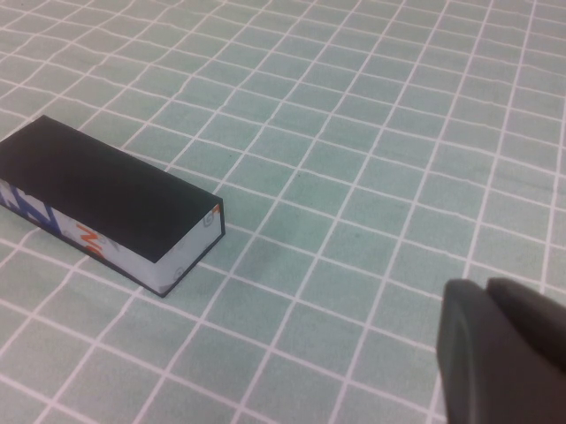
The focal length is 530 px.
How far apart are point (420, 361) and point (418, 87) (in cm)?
29.5

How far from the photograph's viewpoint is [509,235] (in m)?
0.392

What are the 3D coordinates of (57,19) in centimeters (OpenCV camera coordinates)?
(-24.5, -22.4, 59.4)

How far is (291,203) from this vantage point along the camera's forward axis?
16.12 inches

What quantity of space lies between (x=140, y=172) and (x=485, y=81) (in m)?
0.350

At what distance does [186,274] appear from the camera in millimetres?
361

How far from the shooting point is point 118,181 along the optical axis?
372mm

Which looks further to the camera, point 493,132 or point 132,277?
point 493,132

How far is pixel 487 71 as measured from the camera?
0.541 metres

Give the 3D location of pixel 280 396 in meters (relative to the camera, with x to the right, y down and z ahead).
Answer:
(0.000, 0.098, 0.305)

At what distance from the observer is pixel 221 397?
304mm

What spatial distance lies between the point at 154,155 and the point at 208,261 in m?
0.125

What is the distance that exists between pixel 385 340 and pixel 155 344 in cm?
14.0

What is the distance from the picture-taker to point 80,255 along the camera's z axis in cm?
37.0

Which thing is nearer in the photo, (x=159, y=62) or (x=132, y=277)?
(x=132, y=277)

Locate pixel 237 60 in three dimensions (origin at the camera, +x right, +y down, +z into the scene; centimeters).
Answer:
(-4.4, -16.5, 54.6)

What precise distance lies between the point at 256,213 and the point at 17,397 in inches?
7.65

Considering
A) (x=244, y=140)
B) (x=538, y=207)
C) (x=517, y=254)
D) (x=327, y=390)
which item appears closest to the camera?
(x=327, y=390)

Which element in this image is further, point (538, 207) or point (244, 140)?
point (244, 140)

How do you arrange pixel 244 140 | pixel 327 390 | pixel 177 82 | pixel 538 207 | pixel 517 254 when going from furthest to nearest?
pixel 177 82 > pixel 244 140 > pixel 538 207 > pixel 517 254 > pixel 327 390

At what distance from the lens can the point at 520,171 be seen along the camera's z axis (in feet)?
1.441

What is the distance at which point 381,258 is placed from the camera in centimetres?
37.5
